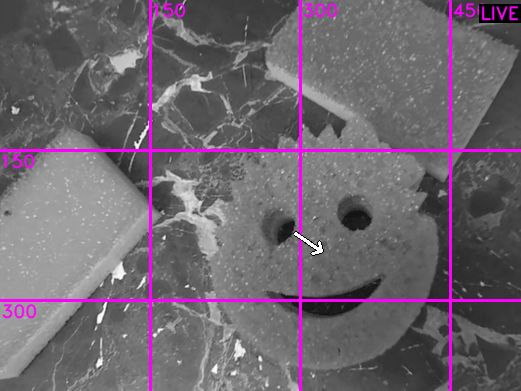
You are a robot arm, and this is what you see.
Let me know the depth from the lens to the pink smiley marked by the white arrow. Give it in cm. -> 17.8
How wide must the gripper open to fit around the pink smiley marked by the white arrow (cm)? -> 10.1
